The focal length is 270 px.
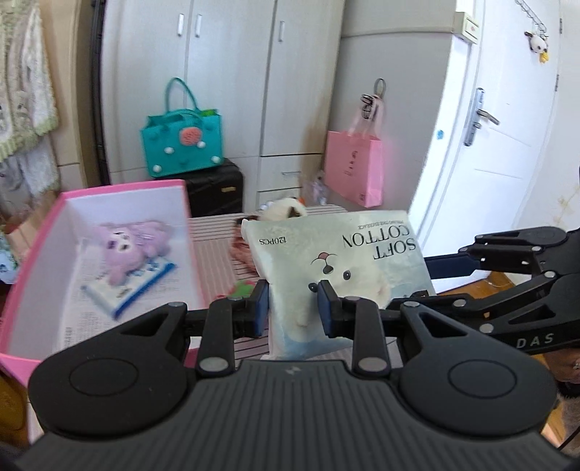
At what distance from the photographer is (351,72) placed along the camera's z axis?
3.634 feet

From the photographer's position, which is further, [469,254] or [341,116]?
[341,116]

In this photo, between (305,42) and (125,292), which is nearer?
(125,292)

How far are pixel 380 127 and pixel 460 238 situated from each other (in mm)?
636

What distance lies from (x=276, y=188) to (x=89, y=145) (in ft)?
3.29

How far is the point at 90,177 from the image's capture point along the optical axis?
1.05 meters

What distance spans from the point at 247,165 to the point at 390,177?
0.66 meters

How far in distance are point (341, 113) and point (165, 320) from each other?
130.3cm

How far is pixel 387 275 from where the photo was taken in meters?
0.18

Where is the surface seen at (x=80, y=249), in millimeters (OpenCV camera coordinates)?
(-350, 42, 346)

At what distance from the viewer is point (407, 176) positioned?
878 mm

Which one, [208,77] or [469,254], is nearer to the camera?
[469,254]

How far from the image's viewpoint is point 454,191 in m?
0.91

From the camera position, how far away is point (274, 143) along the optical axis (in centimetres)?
125.5

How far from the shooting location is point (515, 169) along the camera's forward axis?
38.03 inches

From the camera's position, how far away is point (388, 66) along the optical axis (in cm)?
87.7

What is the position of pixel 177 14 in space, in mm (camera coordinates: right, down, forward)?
(-441, -808, 742)

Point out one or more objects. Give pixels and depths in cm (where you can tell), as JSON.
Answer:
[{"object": "door", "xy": [489, 144], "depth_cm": 83.0}, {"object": "teal bag", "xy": [181, 144], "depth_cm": 88.2}, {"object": "pink paper bag", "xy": [355, 167], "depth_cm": 103.8}, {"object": "blue-edged pack", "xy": [127, 290], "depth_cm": 29.9}, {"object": "pink box", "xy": [43, 232]}, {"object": "black case", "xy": [217, 188], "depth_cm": 99.8}]
